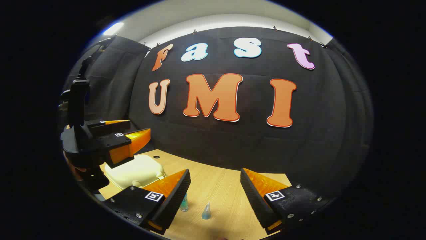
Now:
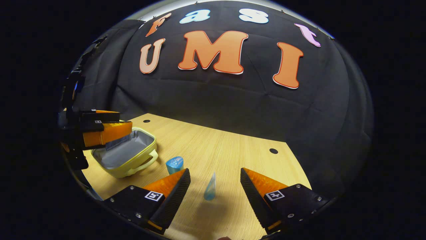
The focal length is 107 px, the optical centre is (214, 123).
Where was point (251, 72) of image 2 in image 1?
[246, 118]
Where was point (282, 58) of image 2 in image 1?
[274, 97]
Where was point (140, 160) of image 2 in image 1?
hidden
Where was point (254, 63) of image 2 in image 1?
[249, 109]
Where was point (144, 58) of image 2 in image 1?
[153, 97]
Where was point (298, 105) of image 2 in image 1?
[293, 140]
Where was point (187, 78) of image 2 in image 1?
[192, 124]
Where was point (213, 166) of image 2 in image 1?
[213, 199]
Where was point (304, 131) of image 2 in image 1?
[301, 162]
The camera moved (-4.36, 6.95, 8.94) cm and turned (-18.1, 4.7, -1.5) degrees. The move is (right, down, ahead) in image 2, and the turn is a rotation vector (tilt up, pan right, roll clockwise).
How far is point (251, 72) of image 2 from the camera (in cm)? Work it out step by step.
In image 1: (246, 118)
Lens distortion: too large to triangulate
Depth ~ 42.9 cm
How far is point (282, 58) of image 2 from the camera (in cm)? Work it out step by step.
In image 1: (274, 97)
Lens distortion: too large to triangulate
Depth ~ 34.6 cm
